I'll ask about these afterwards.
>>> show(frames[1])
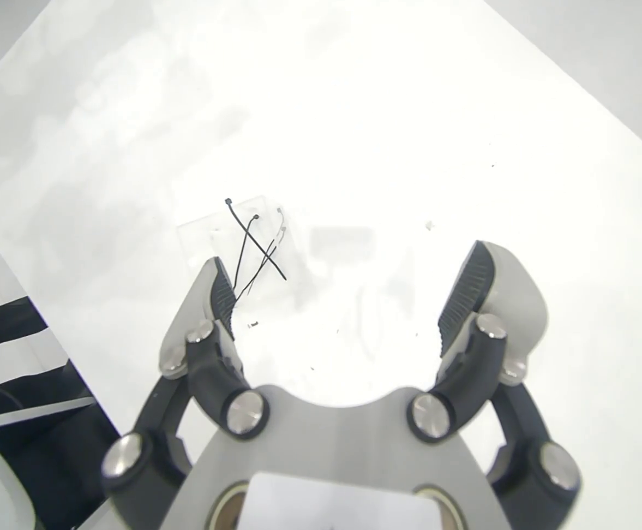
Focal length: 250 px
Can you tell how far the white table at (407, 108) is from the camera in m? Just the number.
0.221
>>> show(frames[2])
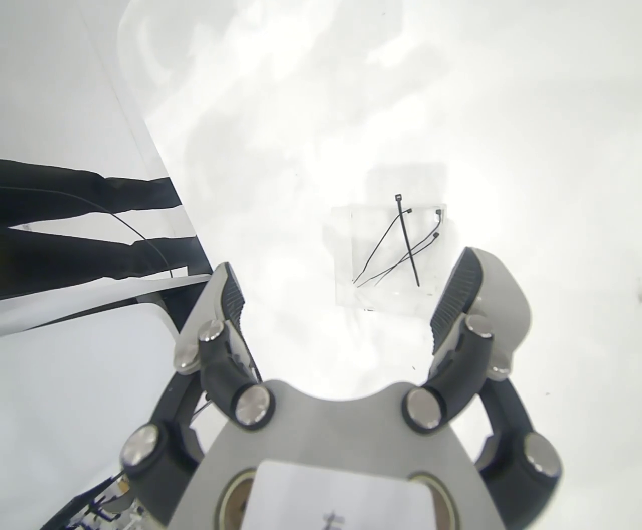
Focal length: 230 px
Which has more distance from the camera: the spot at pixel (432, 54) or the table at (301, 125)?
table at (301, 125)
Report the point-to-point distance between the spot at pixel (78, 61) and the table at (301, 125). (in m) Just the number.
2.232
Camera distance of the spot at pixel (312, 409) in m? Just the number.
0.057
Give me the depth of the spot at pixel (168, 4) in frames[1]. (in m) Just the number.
0.266
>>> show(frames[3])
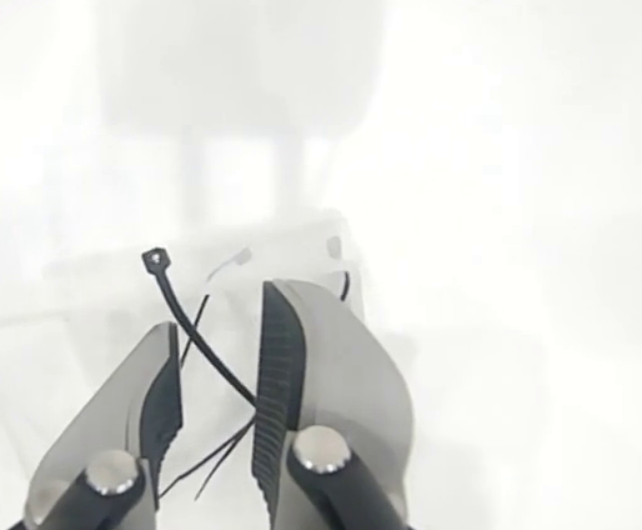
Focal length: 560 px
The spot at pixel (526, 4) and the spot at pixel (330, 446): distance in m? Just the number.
0.106
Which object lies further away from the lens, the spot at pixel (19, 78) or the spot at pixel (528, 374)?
spot at pixel (528, 374)
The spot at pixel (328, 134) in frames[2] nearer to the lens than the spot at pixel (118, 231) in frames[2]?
yes
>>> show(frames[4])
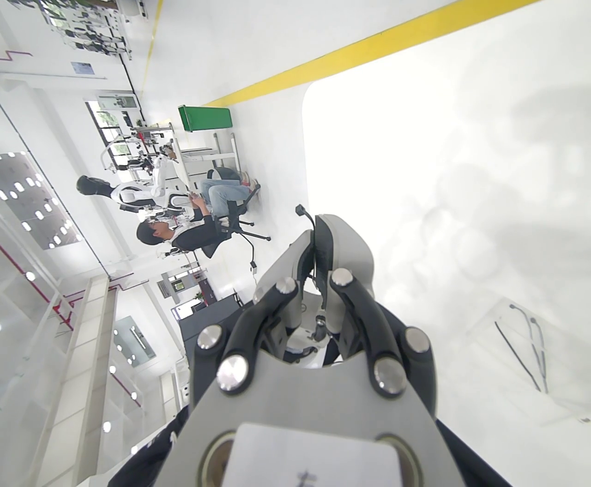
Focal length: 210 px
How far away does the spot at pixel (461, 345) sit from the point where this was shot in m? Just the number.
0.304
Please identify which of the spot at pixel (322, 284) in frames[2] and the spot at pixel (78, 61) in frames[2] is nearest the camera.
spot at pixel (322, 284) in frames[2]
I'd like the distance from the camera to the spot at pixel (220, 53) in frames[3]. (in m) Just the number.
0.139
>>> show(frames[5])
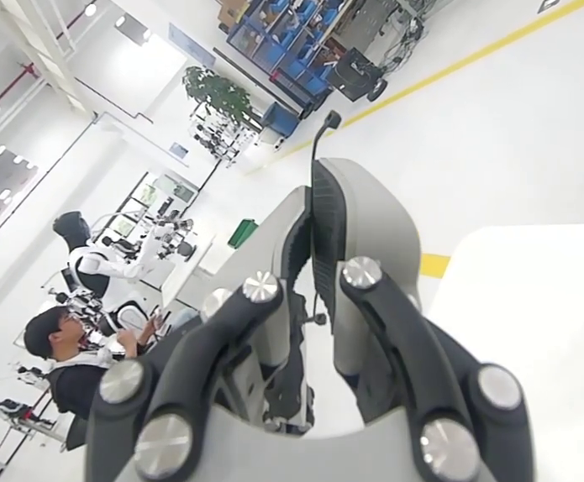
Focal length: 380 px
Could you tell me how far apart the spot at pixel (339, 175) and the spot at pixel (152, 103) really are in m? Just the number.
7.350
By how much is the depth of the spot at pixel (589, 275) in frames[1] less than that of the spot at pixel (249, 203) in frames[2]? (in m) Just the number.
0.083
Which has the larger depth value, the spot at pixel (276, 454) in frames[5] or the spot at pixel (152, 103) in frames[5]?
spot at pixel (152, 103) in frames[5]
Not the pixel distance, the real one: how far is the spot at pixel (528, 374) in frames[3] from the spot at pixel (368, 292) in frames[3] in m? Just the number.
0.049
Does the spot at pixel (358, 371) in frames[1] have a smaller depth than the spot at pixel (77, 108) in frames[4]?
yes
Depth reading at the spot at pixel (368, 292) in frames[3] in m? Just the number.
0.156
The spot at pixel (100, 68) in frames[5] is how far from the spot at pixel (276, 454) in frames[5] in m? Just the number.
7.758
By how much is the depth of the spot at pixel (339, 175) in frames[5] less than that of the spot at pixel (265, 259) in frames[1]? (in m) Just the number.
0.156
